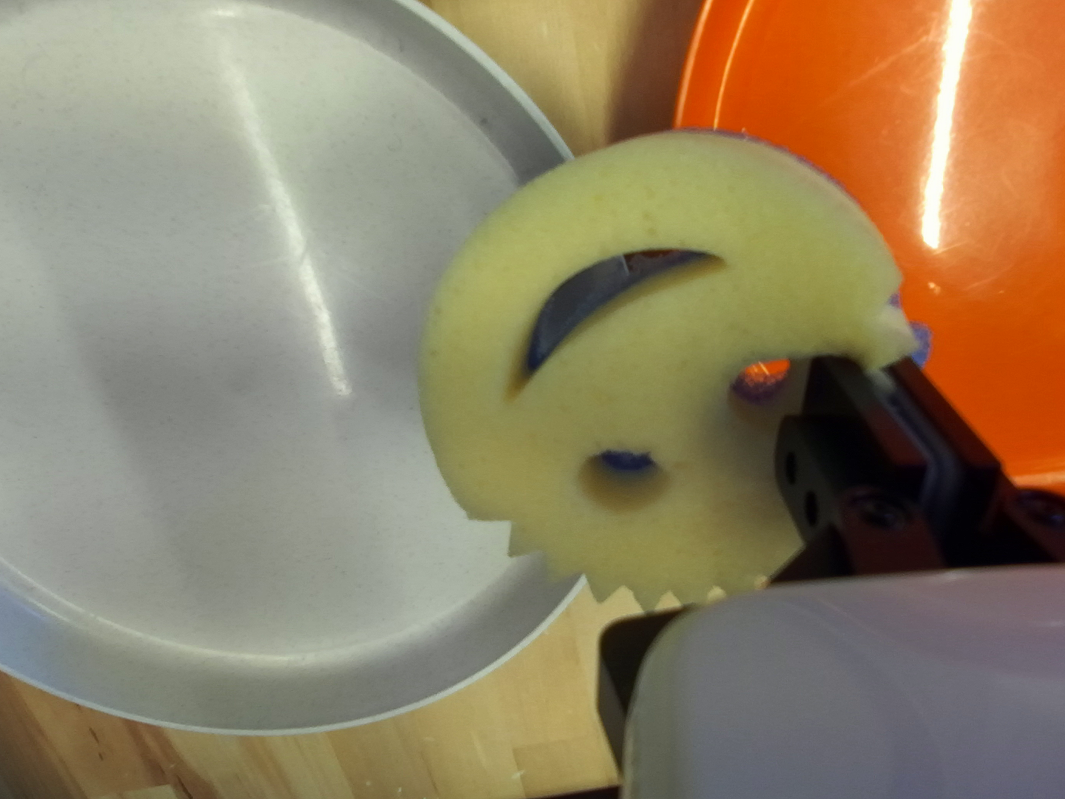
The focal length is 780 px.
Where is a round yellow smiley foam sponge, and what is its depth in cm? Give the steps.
Position in the image: (661, 371)
Endpoints: (540, 552), (774, 147)
Size in pixels = √((774 − 540)² + (552 − 147)²) = 468 px
Actual size ≈ 9.5 cm
Depth = focal length × actual size / size in pixels = 780 × 9.5 / 468 = 15.8 cm
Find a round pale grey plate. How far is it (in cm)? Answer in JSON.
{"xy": [160, 371], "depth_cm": 24.0}
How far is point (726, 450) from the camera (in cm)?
15.8
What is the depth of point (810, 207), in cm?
13.3
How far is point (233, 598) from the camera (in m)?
0.278
